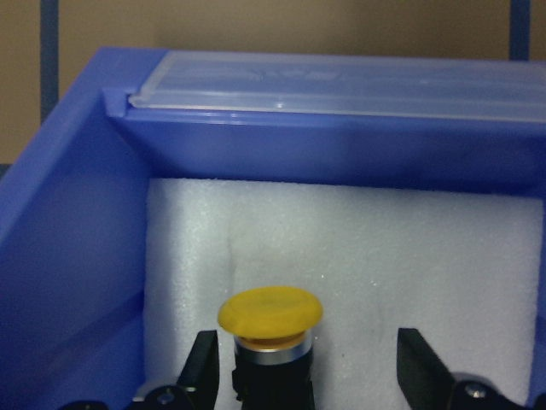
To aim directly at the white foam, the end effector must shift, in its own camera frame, up.
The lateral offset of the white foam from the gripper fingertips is 6 cm right.
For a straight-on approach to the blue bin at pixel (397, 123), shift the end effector 3 cm right and 9 cm up.
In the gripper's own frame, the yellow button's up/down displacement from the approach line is 2 cm up.
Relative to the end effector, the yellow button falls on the left.
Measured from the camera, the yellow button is 14 cm away.
